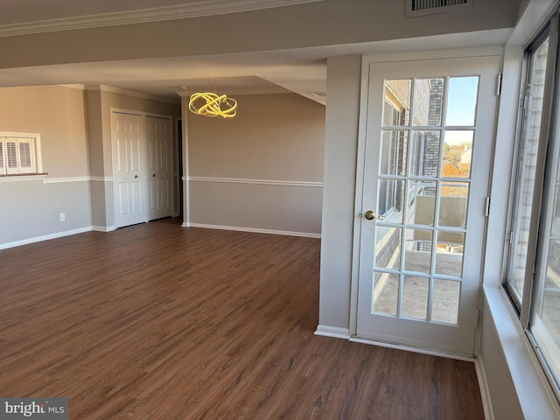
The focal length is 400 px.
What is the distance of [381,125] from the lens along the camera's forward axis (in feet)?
9.02

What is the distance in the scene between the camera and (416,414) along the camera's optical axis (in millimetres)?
2148

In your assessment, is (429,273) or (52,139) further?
(52,139)

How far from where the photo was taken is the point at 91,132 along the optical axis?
660 centimetres

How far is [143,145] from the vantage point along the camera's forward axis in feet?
24.6

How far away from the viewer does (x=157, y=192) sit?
26.2ft

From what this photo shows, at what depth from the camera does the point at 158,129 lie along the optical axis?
7.88m

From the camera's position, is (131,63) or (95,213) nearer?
(131,63)

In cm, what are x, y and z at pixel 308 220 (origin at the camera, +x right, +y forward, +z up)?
(47, 661, -18)

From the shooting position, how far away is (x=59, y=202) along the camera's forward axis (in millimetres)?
6207

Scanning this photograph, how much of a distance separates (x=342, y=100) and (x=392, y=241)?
1064 mm

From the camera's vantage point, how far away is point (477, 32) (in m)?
2.23

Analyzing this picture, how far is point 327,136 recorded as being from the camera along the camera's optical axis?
2.91m

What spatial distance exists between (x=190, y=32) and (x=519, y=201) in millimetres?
2484

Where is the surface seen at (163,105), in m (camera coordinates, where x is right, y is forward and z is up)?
(-2.32, 7.95, 2.08)

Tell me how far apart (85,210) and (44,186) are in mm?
879

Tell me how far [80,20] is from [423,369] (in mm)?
3575

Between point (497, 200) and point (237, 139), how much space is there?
493 centimetres

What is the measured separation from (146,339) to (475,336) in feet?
7.60

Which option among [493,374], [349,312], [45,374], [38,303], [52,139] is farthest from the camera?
[52,139]

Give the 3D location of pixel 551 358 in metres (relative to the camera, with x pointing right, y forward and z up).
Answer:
(1.04, 1.53, -0.57)

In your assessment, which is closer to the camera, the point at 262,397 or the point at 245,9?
the point at 262,397

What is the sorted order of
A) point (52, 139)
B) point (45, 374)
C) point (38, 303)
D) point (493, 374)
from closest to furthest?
1. point (493, 374)
2. point (45, 374)
3. point (38, 303)
4. point (52, 139)
